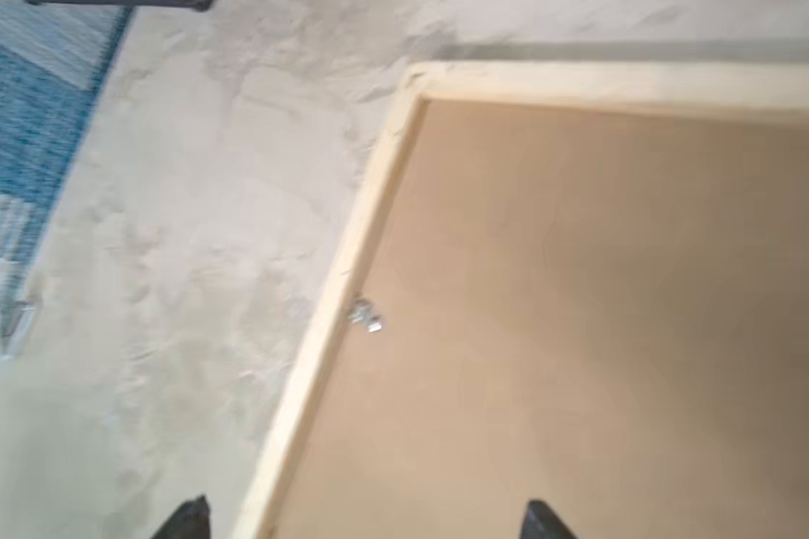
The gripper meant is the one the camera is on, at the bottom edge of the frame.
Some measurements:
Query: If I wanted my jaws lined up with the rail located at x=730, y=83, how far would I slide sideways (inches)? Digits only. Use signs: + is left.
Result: -5.1
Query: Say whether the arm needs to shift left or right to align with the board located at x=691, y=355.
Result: right
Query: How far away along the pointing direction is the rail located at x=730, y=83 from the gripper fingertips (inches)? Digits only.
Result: 4.5
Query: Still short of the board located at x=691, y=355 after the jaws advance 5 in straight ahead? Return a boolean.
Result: False
